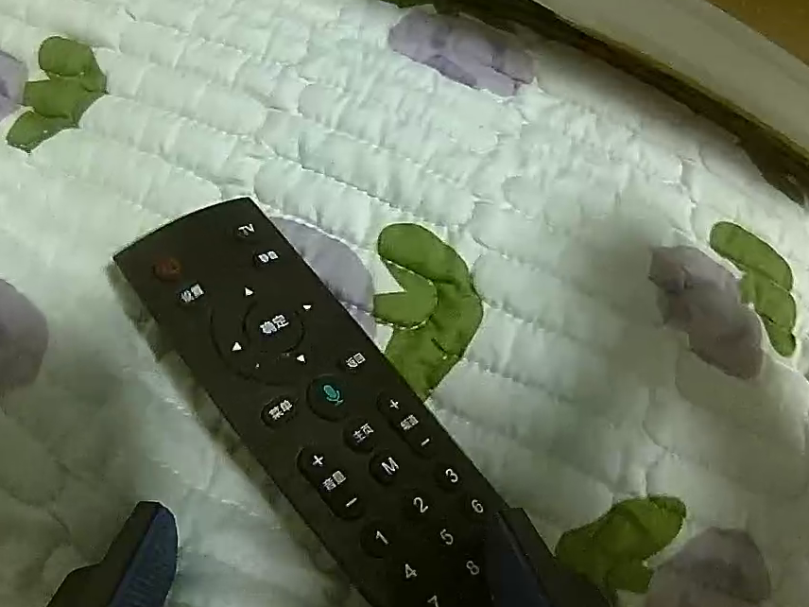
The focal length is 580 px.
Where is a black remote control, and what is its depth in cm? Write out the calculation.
Position in the image: (315, 401)
Edges: (301, 514), (428, 413)
Apparent span = sqrt((428 - 301)^2 + (514 - 413)^2) = 162 px
Actual span ≈ 3.5 cm
Depth = focal length * actual span / apparent span = 580 * 3.5 / 162 = 12.5 cm
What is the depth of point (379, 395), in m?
0.13
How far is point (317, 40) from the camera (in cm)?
16.4
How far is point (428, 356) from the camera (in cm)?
14.3
